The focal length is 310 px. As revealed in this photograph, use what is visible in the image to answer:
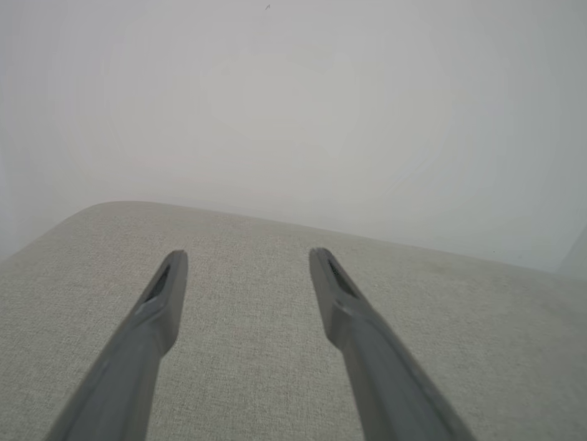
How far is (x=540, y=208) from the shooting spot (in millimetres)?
729

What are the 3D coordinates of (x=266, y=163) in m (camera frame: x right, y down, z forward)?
(-0.057, -0.122, 0.643)

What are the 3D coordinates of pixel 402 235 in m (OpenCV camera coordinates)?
(0.244, 0.032, 0.736)

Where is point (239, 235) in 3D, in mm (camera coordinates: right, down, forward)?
(-78, 22, 441)

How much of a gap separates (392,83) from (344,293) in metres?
0.600

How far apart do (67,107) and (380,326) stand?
747mm

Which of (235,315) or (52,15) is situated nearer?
(235,315)

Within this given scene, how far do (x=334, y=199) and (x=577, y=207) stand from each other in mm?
543

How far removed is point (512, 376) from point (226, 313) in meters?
0.267

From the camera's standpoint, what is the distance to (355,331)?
73 mm

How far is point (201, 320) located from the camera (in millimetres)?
280

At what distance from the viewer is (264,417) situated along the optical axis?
220 mm

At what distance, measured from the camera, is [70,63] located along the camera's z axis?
0.533 meters

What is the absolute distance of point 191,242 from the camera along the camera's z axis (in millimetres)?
401

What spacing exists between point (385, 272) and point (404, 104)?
35.6cm

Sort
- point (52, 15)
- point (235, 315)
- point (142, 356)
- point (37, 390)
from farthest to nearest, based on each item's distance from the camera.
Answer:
point (52, 15), point (235, 315), point (37, 390), point (142, 356)

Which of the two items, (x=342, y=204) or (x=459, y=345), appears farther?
(x=342, y=204)

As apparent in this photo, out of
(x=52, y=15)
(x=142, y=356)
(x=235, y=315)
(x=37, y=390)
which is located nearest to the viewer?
(x=142, y=356)

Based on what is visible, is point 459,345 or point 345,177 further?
point 345,177

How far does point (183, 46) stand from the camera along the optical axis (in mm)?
531

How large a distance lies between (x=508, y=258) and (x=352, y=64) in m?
0.582

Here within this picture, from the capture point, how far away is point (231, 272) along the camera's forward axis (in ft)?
1.161

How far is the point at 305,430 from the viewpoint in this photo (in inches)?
8.65
